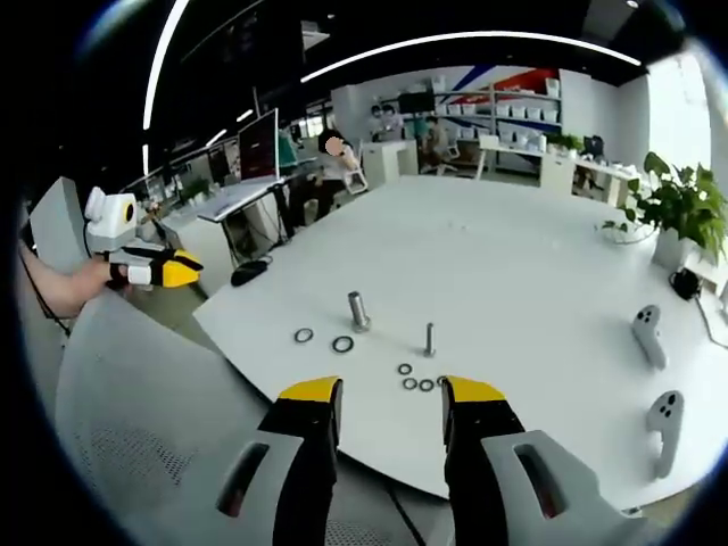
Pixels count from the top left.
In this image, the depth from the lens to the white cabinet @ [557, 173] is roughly 2015 millimetres.
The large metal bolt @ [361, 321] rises 66 millimetres from the work surface.
